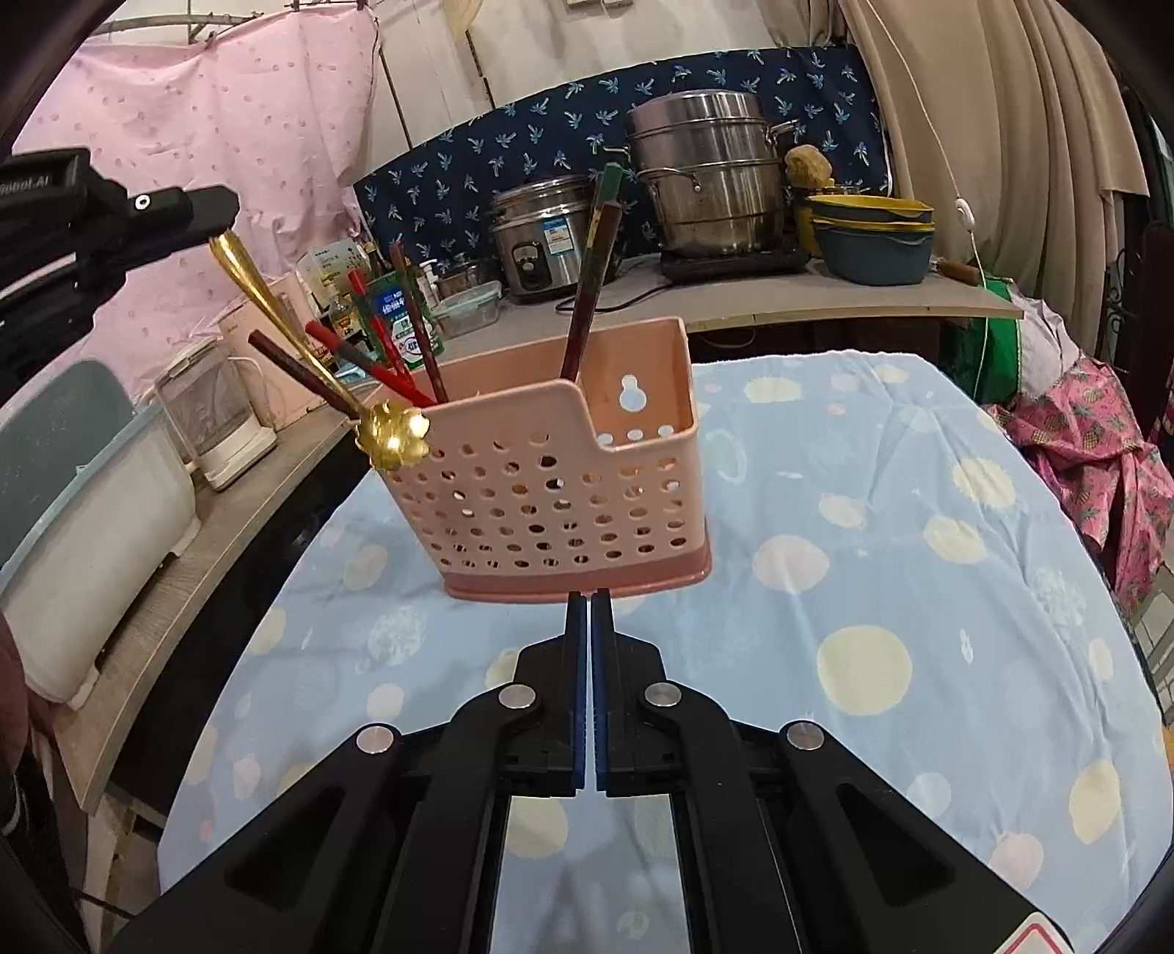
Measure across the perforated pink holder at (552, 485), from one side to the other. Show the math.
Real size ≈ 15.5 cm
Edges: (524, 345), (563, 599)
Apparent size = sqrt((563 - 524)^2 + (599 - 345)^2) = 257 px
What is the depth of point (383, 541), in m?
0.373
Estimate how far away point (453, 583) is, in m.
0.302
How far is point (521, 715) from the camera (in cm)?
7.2
